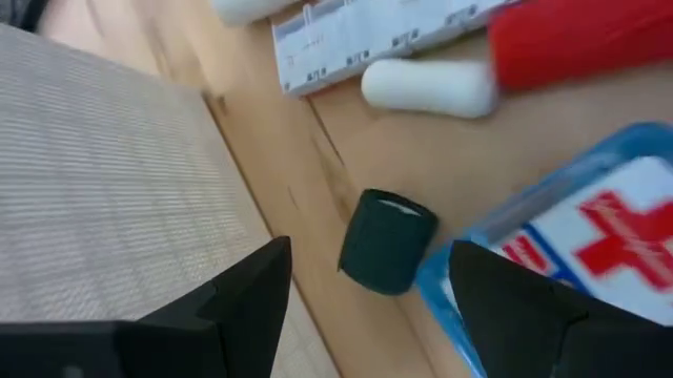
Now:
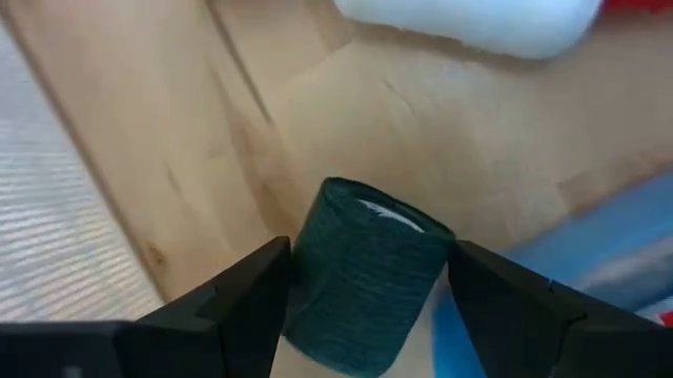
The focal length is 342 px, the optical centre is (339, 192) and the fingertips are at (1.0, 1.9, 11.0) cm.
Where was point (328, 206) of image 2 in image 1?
[364, 205]
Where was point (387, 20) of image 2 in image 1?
[393, 106]
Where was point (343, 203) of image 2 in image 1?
[372, 200]
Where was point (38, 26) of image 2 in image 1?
[229, 123]
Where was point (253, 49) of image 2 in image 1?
[333, 125]
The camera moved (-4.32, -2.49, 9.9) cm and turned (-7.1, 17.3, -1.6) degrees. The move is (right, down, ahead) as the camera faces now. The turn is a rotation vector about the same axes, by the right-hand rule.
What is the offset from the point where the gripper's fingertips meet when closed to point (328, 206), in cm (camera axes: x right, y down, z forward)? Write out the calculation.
In image 1: (364, 205)
Lens distortion: small
Corrected for the turn = (364, 205) rotated by (7.1, -17.3, 1.6) degrees = (259, 161)
Parallax in x = 259 - 328 = -69 px
Pixels from centre = 259 - 339 = -80 px
Depth = (focal length * move right - pixels from centre * move ahead) / parallax = (342 * (-4.32) - (-80) * 9.9) / (-69) = (-1477.44 - (-792)) / (-69) = -685.44 / (-69) = 9.9 cm
Right of the camera = (x - centre x) * depth / focal length = (328 - 339) * 9.9 / 342 = -0.3 cm
Down from the camera = (y - centre y) * depth / focal length = (206 - 192) * 9.9 / 342 = 0.4 cm
From the fingertips = (right, down, depth) - fingertips = (-0.3, 0.4, 9.9) - (1.0, 1.9, 11.0) = (-1.3, -1.5, -1.1) cm
Between the fingers? maybe
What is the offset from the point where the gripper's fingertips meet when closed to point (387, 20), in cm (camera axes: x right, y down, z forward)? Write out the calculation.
In image 1: (393, 106)
Lens distortion: small
Corrected for the turn = (393, 106) rotated by (7.1, -17.3, 1.6) degrees = (292, 59)
Parallax in x = 292 - 387 = -95 px
Pixels from centre = 292 - 339 = -47 px
Depth = (focal length * move right - pixels from centre * move ahead) / parallax = (342 * (-4.32) - (-47) * 9.9) / (-95) = (-1477.44 - (-465.3)) / (-95) = -1012.14 / (-95) = 10.7 cm
Right of the camera = (x - centre x) * depth / focal length = (387 - 339) * 10.7 / 342 = 1.5 cm
Down from the camera = (y - centre y) * depth / focal length = (20 - 192) * 10.7 / 342 = -5.4 cm
From the fingertips = (right, down, depth) - fingertips = (1.5, -5.4, 10.7) - (1.0, 1.9, 11.0) = (0.5, -7.3, -0.3) cm
Between the fingers? no
